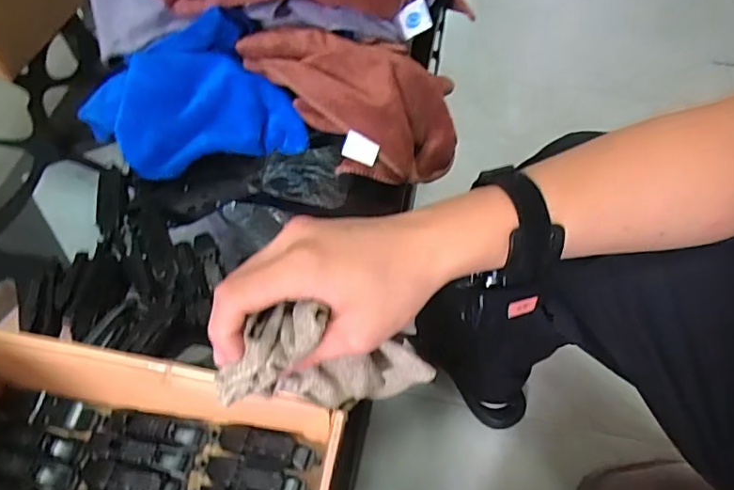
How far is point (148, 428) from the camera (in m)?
0.38
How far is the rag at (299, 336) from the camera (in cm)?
31.8
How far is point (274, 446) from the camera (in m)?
0.37
